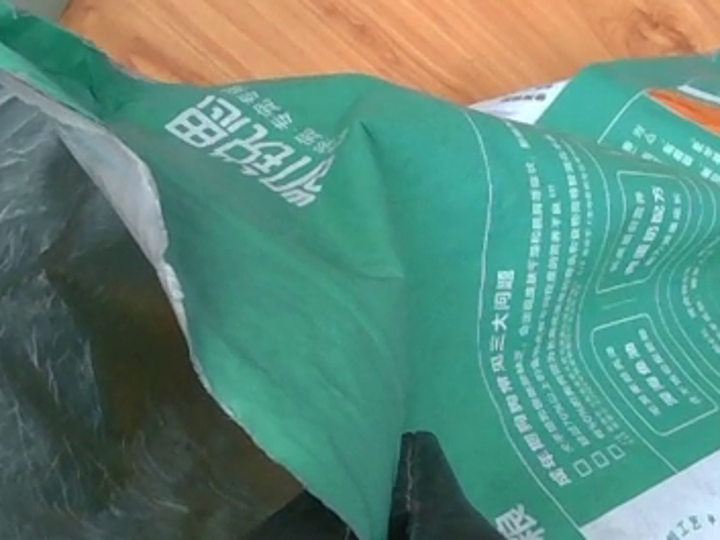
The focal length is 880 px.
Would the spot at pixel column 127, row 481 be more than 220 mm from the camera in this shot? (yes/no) no
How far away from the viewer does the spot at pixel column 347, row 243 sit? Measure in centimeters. 14.0 cm
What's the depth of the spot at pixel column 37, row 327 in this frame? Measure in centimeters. 17.4 cm
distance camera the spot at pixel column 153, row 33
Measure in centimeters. 42.9 cm
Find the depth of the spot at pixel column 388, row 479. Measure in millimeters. 106 mm
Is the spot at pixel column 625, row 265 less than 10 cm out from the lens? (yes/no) no
